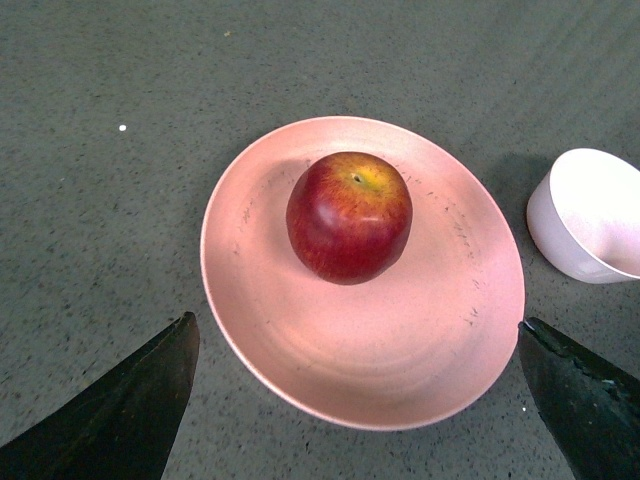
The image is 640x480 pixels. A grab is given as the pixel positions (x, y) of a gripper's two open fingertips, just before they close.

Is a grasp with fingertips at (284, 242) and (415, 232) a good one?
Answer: Yes

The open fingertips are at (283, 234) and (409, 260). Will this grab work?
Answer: Yes

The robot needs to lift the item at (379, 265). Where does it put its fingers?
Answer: [[283, 188], [409, 256]]

